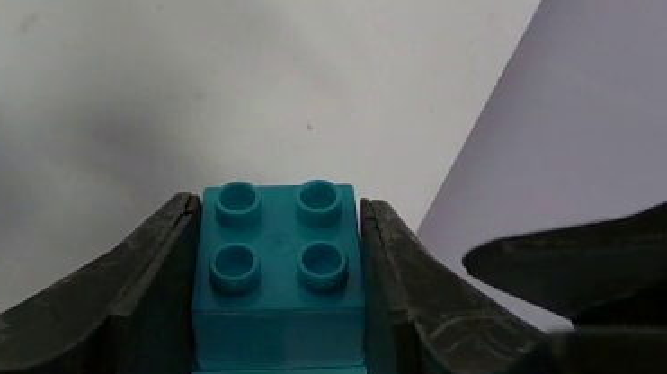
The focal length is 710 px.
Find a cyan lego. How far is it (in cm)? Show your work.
Position in the image: (279, 288)
Edge pixels: (276, 186), (280, 368)
Apparent size = sqrt((280 - 276)**2 + (368 - 186)**2) = 182 px
Actual size ~ 3.6 cm
Distance = focal length * actual size / apparent size = 710 * 3.6 / 182 = 14.0 cm
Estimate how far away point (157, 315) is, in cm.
9.9
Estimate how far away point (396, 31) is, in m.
0.47
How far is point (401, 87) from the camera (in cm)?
52.9
